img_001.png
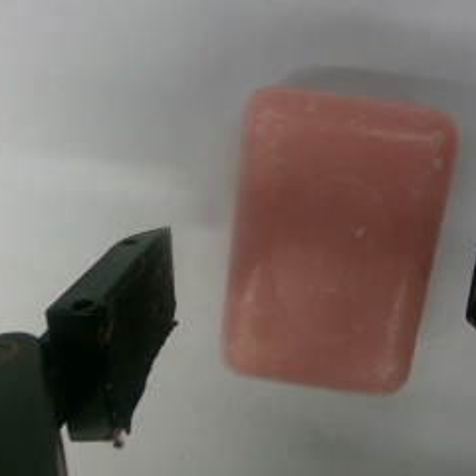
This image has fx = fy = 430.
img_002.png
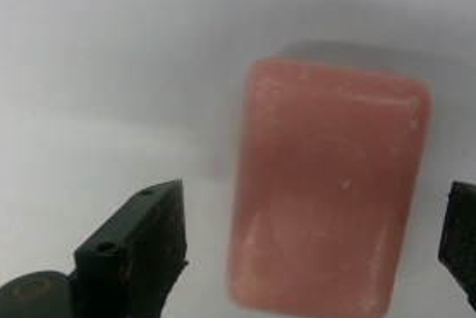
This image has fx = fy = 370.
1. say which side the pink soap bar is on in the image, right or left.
right
